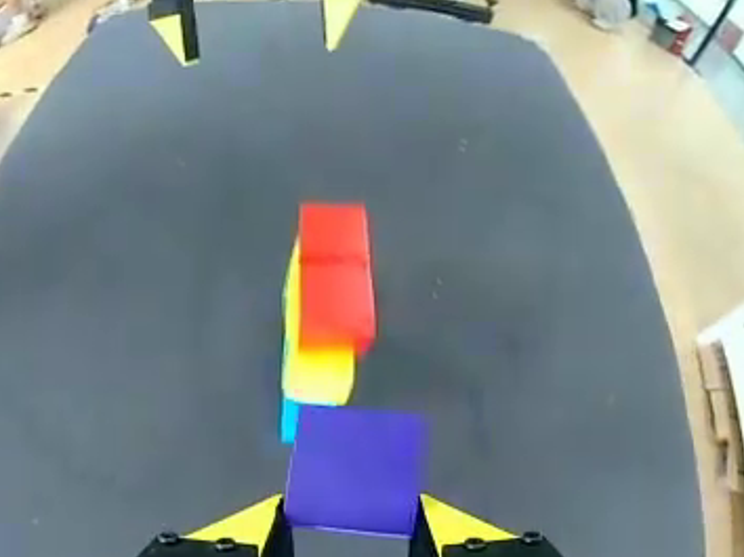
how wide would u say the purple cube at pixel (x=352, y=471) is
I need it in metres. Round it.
The purple cube at pixel (x=352, y=471): about 0.03 metres.
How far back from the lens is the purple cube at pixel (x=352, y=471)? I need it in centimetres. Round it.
Close to 10 centimetres.
